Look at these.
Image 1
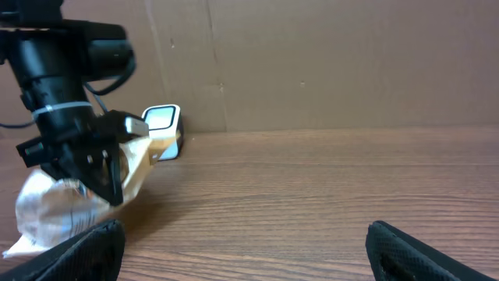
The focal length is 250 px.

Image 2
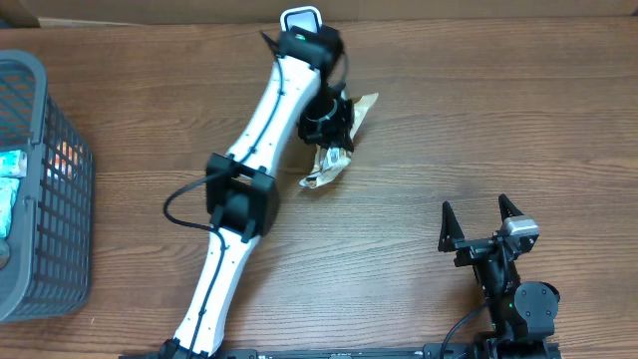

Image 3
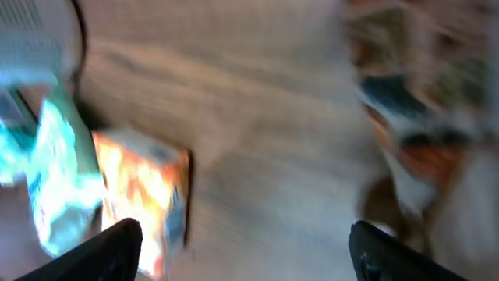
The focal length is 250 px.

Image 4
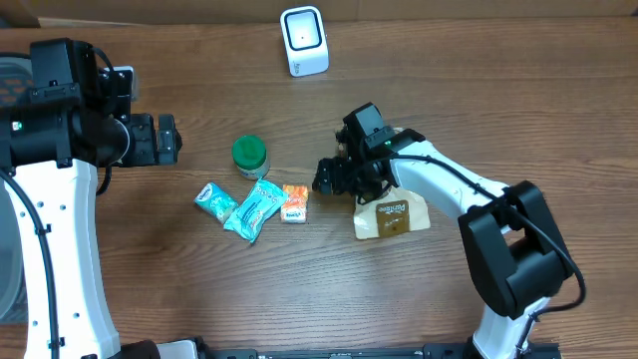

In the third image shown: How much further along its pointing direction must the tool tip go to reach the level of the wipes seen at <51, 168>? About 6 cm.
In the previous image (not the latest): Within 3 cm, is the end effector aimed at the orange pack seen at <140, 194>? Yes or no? no
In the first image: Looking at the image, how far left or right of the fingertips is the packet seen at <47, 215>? Approximately 21 cm left.
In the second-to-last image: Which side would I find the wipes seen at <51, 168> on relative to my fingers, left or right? Pretty sure it's left.
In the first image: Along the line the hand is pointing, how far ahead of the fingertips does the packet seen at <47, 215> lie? Around 13 cm forward.
